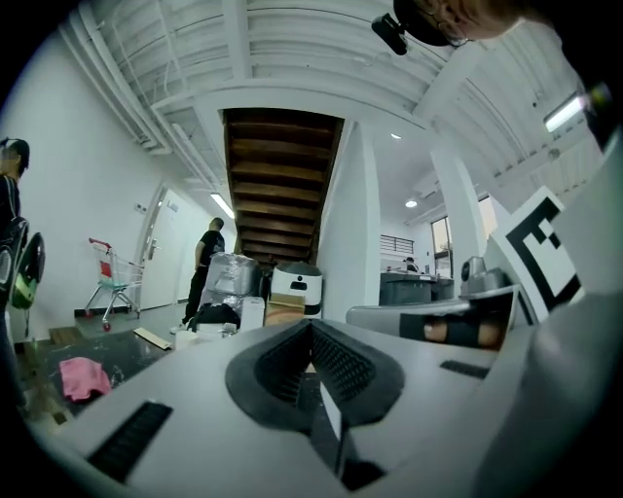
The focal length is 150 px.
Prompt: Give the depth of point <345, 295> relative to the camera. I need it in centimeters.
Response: Approximately 106.4 cm.

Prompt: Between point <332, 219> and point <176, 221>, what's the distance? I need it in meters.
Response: Looks like 2.748 m.

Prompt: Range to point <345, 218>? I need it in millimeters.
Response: Roughly 1327 mm from the viewpoint.

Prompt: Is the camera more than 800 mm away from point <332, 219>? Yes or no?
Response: yes

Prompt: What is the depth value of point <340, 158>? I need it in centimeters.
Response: I'd say 172.0 cm.

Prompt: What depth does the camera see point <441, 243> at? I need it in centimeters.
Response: It's 534.2 cm away.

